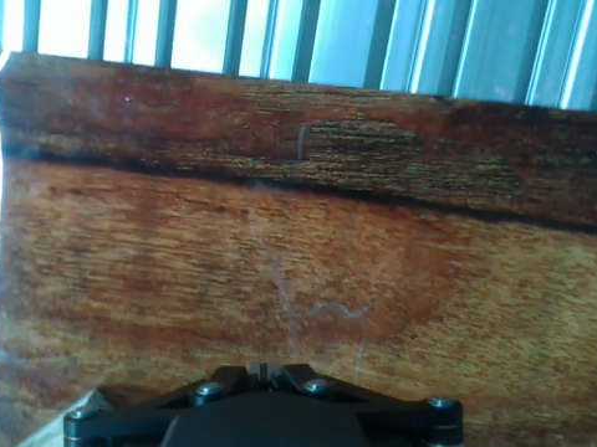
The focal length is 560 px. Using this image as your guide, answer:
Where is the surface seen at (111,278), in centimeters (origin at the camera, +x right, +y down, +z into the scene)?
(-11.6, 3.4, 34.4)

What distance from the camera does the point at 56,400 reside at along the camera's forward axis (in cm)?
36.4

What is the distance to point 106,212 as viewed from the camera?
13.19 inches

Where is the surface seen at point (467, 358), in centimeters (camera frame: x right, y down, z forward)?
(9.8, 7.9, 33.4)

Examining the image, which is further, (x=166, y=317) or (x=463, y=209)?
(x=166, y=317)

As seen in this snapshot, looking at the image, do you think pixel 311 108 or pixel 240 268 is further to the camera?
pixel 240 268

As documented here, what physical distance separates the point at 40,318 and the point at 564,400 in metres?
0.321

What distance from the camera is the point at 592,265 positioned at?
12.50 inches

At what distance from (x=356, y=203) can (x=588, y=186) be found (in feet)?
0.404

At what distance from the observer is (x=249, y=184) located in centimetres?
32.4

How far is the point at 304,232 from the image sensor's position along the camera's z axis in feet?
1.075

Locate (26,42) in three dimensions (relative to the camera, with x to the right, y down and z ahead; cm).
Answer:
(-15.7, -10.5, 31.9)

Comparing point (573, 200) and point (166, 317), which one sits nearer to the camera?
point (573, 200)

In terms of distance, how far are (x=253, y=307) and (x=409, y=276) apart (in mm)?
95

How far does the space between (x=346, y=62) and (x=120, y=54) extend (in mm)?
128

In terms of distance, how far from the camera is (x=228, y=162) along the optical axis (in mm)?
323

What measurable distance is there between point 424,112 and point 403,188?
0.043 meters

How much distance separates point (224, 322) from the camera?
1.126ft

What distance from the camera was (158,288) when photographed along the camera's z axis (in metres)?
0.342

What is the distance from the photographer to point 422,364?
33.8 cm

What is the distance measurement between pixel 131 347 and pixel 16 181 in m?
0.124
